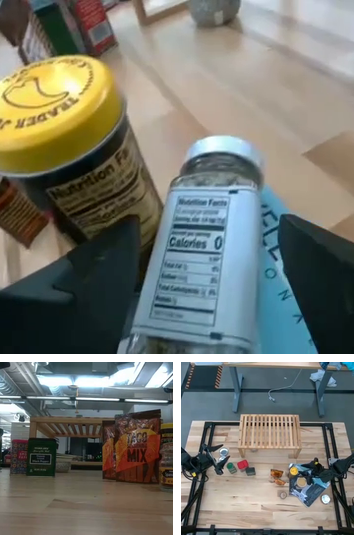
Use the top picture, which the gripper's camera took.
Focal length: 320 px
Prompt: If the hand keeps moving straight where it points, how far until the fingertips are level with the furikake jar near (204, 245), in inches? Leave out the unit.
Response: 0.5

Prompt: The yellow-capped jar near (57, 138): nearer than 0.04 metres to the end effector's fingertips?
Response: Nope.

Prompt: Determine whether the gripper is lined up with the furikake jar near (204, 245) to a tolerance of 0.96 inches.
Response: Yep.

